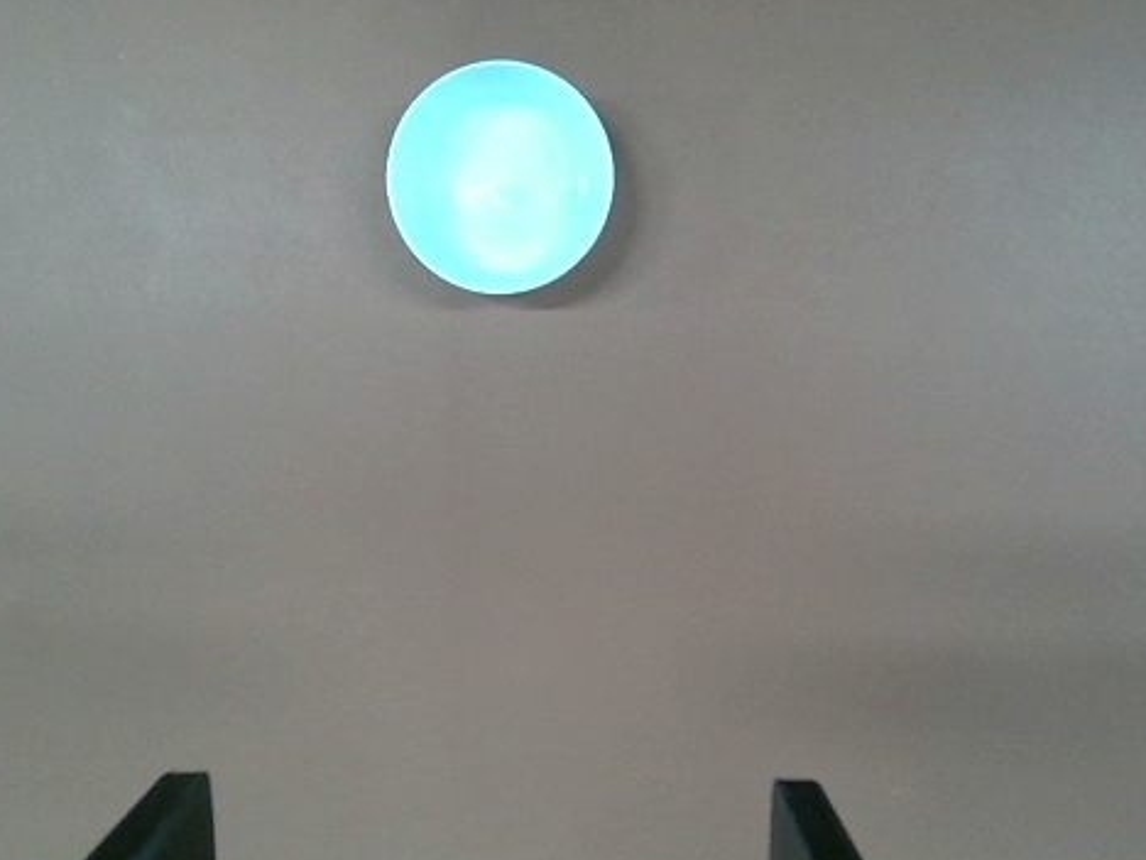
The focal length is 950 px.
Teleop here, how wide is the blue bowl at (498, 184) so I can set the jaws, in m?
~0.123 meters
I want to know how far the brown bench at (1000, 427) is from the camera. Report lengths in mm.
~529 millimeters
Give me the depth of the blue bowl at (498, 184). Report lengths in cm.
~52.8 centimeters
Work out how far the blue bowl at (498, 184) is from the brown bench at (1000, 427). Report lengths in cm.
~31.2 centimeters
